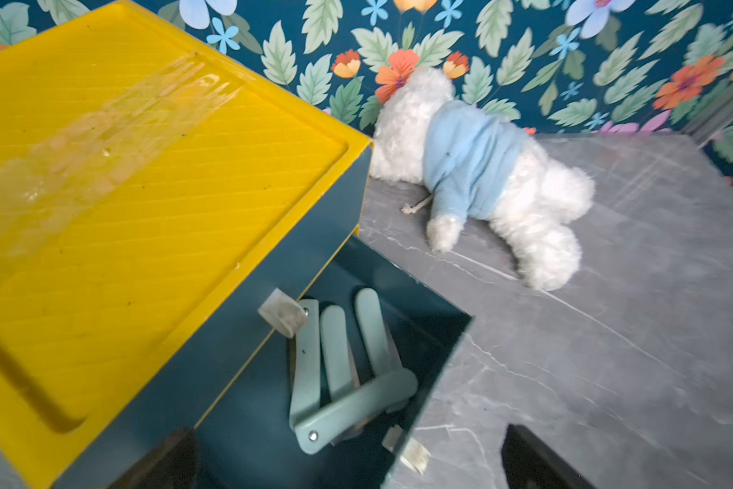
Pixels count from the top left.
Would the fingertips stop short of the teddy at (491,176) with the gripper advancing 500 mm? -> no
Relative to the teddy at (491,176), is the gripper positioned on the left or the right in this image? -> left
